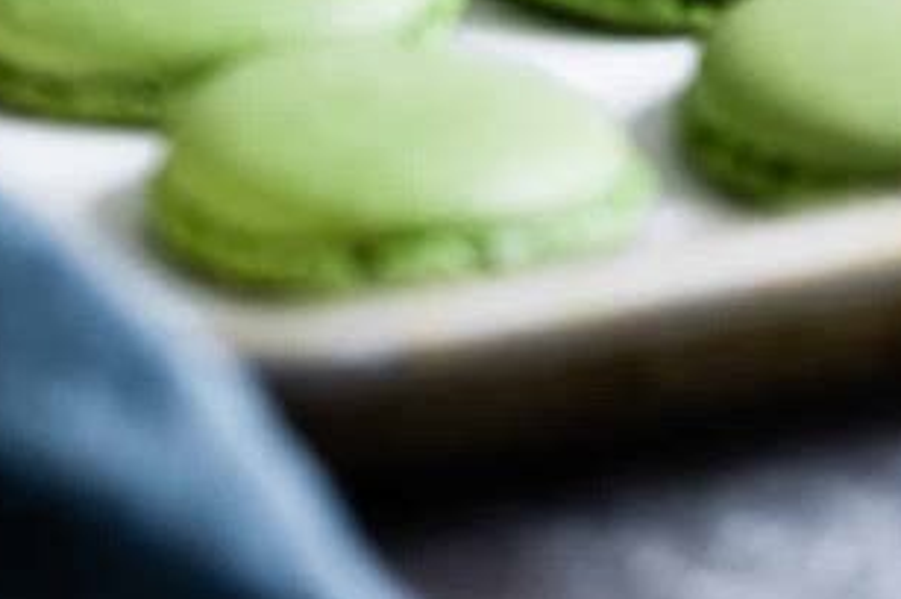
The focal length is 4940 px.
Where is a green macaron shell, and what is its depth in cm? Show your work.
Location: (388, 171)
Endpoints: (159, 177), (647, 165)
Span in pixels = √((647 − 159)² + (177 − 165)²) = 488 px
Real span ≈ 4.2 cm
Distance = focal length × real span ÷ span in pixels = 4940 × 4.2 ÷ 488 = 42.5 cm
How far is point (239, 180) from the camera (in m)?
0.42
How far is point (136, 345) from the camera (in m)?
0.38
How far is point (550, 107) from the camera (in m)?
0.44
